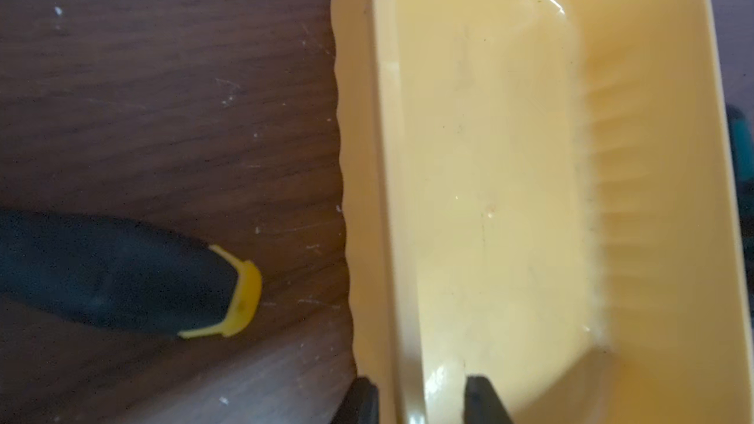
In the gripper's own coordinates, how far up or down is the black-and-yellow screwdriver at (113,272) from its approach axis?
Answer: 23 mm up
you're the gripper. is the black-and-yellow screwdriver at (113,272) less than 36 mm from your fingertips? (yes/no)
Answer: no
